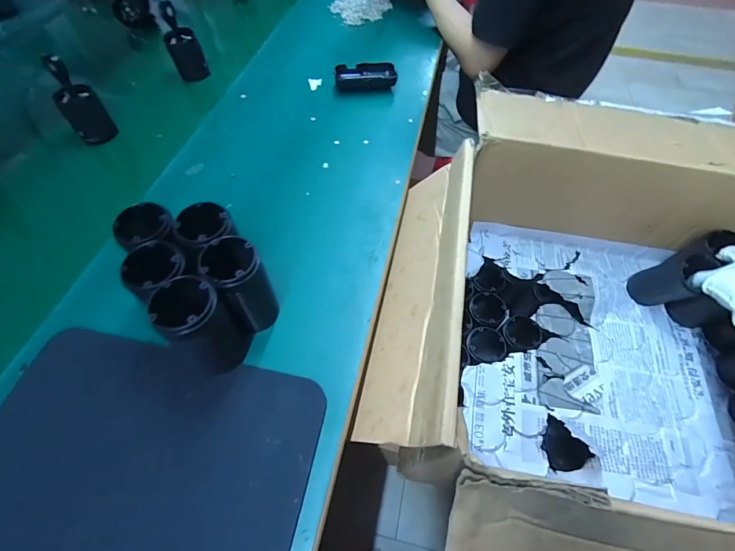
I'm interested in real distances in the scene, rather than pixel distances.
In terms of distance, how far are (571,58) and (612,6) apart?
0.318 feet

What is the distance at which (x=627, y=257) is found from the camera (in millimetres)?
588

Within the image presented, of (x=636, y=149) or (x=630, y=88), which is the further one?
(x=630, y=88)

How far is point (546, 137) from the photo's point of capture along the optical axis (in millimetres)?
493

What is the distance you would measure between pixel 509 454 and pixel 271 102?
65.1 centimetres

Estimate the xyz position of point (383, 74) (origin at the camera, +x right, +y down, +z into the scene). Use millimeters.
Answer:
(30, -361, 645)

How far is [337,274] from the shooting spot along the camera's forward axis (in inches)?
18.07

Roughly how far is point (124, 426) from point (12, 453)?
135 millimetres

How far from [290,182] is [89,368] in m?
0.35

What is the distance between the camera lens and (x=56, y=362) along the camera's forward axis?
1.289 ft

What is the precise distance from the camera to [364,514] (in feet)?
2.91

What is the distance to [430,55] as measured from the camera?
715 millimetres

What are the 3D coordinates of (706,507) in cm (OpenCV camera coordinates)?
(38.7, 26.4, 40.7)

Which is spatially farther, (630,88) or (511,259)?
(630,88)

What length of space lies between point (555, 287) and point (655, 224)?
0.565ft

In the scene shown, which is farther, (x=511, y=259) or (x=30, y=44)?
(x=30, y=44)

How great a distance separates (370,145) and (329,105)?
0.407 feet

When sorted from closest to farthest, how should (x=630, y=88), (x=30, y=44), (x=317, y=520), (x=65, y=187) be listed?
(x=317, y=520), (x=30, y=44), (x=65, y=187), (x=630, y=88)

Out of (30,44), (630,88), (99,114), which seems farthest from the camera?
(630,88)

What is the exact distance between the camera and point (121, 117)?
602mm

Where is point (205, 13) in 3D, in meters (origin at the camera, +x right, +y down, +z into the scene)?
(-0.606, -0.984, 1.347)

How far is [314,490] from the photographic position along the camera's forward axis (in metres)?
0.31

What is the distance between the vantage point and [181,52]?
645 millimetres
